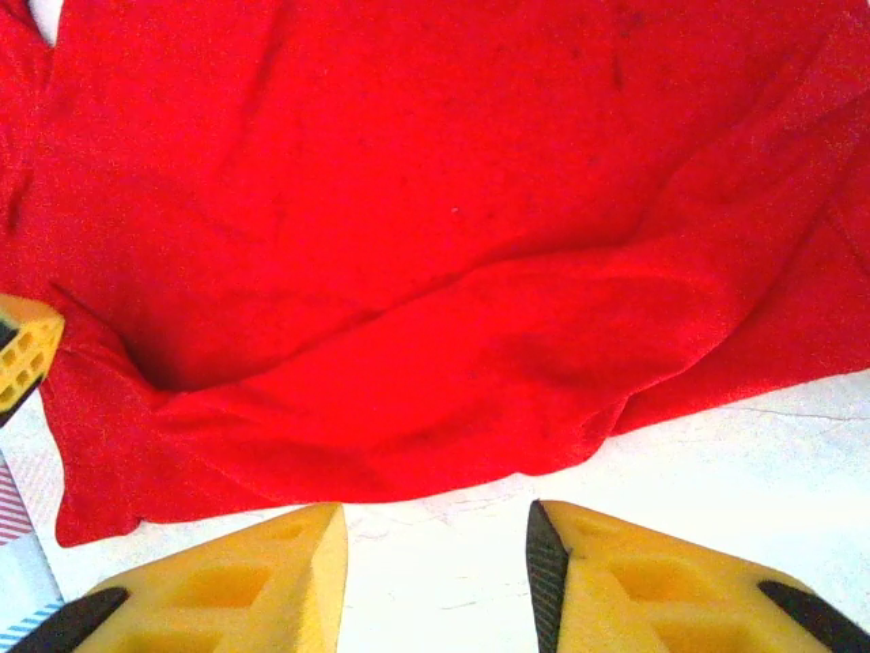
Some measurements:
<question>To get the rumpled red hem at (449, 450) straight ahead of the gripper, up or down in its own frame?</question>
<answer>down</answer>
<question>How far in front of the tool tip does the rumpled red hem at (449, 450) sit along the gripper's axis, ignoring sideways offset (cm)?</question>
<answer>12.7 centimeters</answer>
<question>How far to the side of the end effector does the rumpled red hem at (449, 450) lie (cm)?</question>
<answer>right by 0.7 centimeters</answer>
